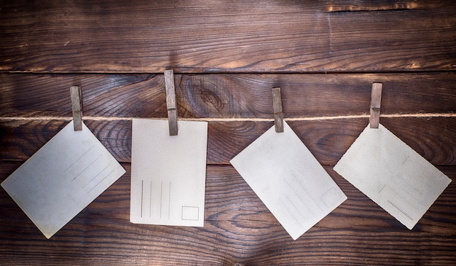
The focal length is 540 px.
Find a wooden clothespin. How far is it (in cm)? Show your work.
Location: (171, 101)
Edge pixels: (168, 70), (173, 135)
Span in the image = sqrt((173 - 168)**2 + (135 - 70)**2) = 65 px
Physical span ~ 8.7 cm
Distance = focal length * physical span / span in the image = 540 * 8.7 / 65 = 72.3 cm
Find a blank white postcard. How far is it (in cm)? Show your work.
Location: (288, 179)
Edge pixels: (253, 141), (322, 217)
Span in the image = sqrt((322 - 253)**2 + (217 - 141)**2) = 103 px
Physical span ~ 13.8 cm
Distance = focal length * physical span / span in the image = 540 * 13.8 / 103 = 72.3 cm
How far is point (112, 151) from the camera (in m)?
0.752
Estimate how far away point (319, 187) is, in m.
0.737
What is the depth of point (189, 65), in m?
0.741
